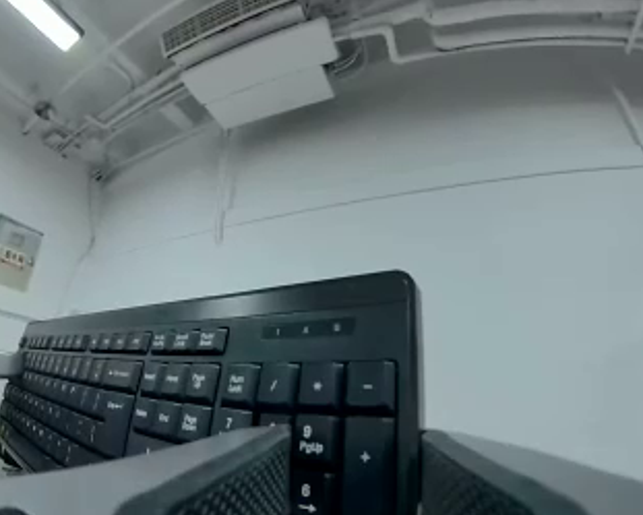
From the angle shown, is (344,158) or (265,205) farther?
(265,205)

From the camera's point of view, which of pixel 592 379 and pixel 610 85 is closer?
pixel 592 379

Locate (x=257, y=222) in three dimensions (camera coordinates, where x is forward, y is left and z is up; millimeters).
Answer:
(1342, 277, 153)

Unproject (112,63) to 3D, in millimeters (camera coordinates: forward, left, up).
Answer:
(1812, 1473, 1366)

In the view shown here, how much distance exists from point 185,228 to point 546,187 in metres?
1.645

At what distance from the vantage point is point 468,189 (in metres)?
0.889

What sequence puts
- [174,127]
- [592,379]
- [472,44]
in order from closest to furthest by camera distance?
[592,379] → [472,44] → [174,127]

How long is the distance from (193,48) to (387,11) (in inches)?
42.94

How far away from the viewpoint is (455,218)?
2.920 feet

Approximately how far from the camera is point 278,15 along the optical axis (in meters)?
1.519

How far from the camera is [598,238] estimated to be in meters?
0.658

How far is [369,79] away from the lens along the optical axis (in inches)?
47.35

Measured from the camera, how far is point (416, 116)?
1.043 m

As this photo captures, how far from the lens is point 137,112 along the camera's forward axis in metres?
2.259

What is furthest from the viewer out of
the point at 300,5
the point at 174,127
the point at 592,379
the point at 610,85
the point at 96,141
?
the point at 96,141

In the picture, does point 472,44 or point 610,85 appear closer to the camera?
point 610,85

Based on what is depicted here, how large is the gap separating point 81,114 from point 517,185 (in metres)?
3.066

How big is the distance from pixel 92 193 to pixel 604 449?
11.929ft

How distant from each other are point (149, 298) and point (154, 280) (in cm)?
11.2

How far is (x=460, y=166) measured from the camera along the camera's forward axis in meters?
0.918

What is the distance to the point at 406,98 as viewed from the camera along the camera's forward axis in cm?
108.6

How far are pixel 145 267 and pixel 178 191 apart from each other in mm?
507

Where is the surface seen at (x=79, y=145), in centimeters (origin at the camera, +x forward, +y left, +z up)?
(244.1, 221.9, 103.7)
